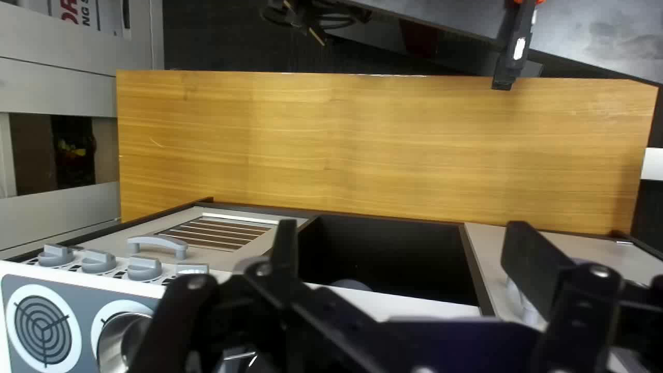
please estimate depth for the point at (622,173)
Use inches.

I'd say 28.4 inches.

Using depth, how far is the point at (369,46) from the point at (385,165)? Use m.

About 0.454 metres, straight-line.

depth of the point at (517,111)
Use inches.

29.6 inches, roughly.

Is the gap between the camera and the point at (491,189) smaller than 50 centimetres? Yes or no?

no

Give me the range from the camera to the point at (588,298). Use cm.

I'd estimate 9.5 centimetres.

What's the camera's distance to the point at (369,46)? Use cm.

About 110.7 centimetres.

